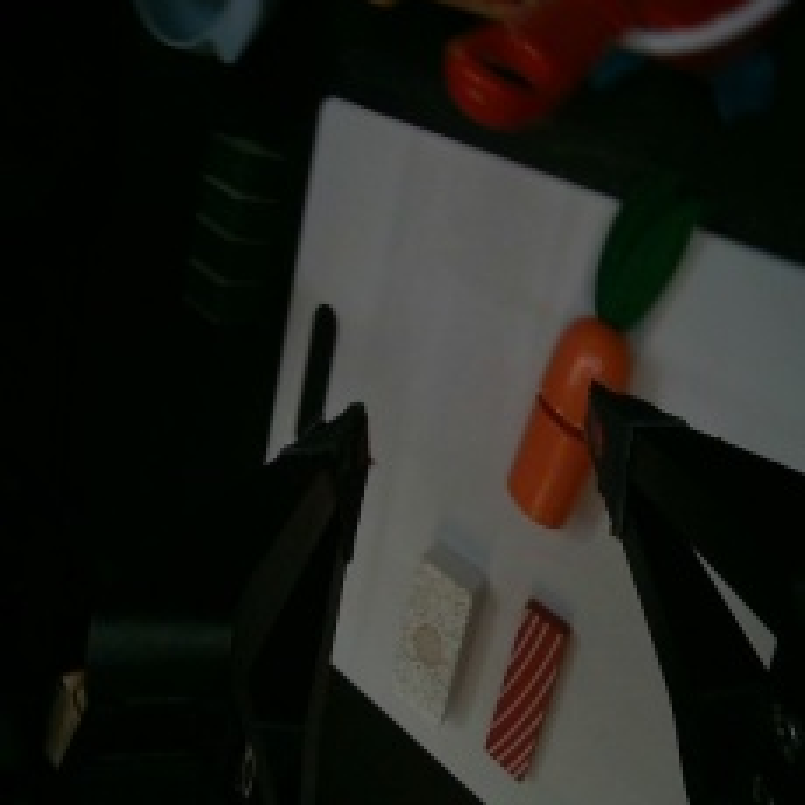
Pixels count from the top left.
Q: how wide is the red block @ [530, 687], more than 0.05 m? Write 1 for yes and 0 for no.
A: 0
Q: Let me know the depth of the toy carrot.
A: 0.26 m.
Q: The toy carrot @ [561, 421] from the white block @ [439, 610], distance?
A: It's about 0.12 m.
